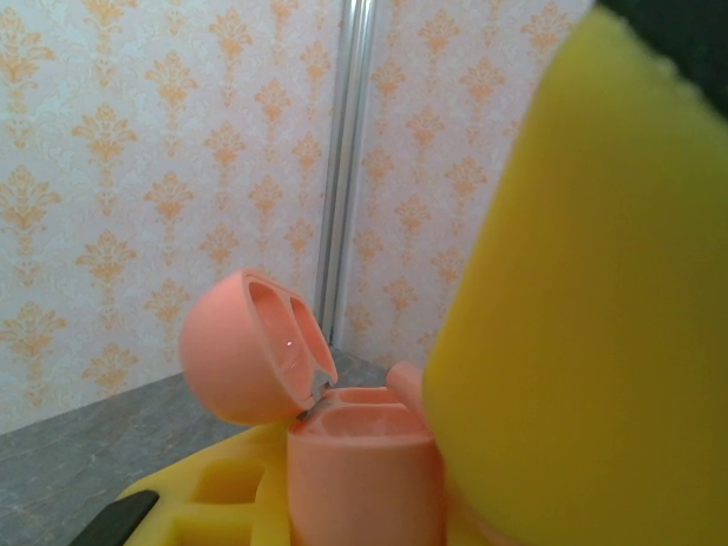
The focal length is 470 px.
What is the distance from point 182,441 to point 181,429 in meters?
0.021

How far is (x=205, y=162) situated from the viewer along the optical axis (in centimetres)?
54.3

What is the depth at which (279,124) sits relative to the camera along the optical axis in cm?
61.6

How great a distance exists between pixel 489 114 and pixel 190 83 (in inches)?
14.12

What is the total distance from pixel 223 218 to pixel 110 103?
0.183 metres

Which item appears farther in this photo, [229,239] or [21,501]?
[229,239]

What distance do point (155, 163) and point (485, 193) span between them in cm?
39.9

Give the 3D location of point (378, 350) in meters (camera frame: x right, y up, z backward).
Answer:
(0.023, -0.125, -0.745)

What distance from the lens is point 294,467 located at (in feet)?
0.181

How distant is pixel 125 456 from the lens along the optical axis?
0.426 metres

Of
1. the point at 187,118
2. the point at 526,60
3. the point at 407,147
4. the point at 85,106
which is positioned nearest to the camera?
the point at 85,106

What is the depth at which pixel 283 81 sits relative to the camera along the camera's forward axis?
0.604 meters

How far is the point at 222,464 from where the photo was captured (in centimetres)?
6.7

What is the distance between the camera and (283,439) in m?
0.072

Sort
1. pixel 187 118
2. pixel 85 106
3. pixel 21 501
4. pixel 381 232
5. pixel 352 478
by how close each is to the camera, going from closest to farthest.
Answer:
pixel 352 478 < pixel 21 501 < pixel 85 106 < pixel 187 118 < pixel 381 232

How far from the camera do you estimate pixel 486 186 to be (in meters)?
0.603

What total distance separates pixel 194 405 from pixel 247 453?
0.498 m

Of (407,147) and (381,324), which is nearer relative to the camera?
(407,147)

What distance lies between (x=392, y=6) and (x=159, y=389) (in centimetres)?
59.0

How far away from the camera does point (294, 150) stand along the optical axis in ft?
2.132

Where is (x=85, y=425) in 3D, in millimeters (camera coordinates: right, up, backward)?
(-280, -153, -463)

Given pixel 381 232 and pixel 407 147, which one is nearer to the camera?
pixel 407 147

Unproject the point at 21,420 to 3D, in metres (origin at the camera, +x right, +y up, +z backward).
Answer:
(-0.332, -0.143, -0.446)
